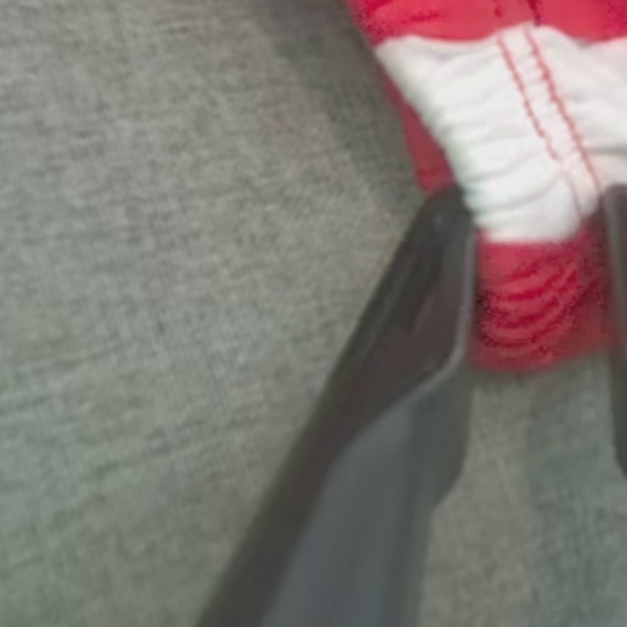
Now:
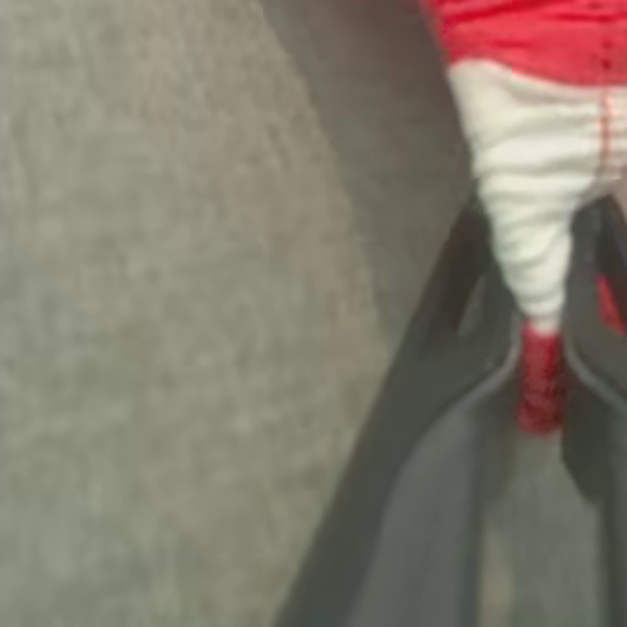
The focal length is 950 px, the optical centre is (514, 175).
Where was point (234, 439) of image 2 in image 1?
out of view
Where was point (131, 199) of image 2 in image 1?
out of view
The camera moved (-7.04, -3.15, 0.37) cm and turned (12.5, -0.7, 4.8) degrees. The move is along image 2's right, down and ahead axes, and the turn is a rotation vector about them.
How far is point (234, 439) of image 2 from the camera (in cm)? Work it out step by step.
In image 1: out of view, so can't triangulate
Estimated depth ~ 8.7 cm
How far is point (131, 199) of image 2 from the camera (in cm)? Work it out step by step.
In image 1: out of view, so can't triangulate
Estimated depth ~ 9.9 cm
